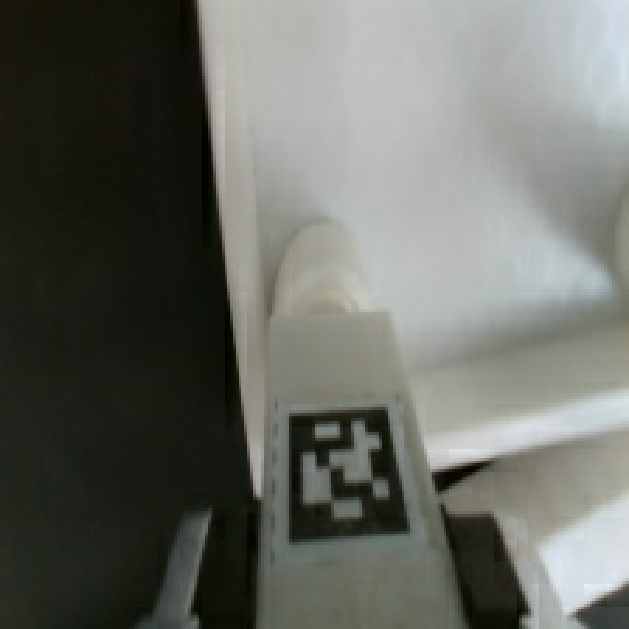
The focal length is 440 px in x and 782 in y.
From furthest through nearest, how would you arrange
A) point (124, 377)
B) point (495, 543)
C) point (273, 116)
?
point (124, 377), point (273, 116), point (495, 543)

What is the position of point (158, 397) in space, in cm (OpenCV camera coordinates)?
(-5.7, 1.8, 15.8)

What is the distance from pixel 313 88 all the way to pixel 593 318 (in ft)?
0.342

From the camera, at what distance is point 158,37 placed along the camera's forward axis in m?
0.133

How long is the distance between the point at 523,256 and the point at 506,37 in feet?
0.131

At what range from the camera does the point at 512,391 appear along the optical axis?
141mm

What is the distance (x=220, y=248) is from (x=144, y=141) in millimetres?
29

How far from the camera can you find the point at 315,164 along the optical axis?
139 millimetres

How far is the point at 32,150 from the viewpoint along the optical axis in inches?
5.46

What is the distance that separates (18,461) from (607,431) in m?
0.202

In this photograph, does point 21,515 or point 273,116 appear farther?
point 21,515

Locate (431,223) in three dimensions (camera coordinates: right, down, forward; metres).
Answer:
(0.036, -0.016, 0.144)

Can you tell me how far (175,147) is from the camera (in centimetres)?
14.0

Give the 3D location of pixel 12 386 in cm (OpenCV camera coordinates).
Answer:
(-10.7, 1.5, 15.5)

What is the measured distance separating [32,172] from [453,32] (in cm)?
13.2

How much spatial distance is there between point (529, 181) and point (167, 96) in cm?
11.5

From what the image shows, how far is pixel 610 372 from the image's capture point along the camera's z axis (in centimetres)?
13.7

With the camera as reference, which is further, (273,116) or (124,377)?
(124,377)

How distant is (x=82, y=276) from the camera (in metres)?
0.148

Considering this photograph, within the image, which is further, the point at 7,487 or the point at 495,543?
the point at 7,487

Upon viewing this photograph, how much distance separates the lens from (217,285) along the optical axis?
150mm

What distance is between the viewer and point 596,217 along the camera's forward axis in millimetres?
145

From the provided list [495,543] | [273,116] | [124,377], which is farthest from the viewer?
[124,377]
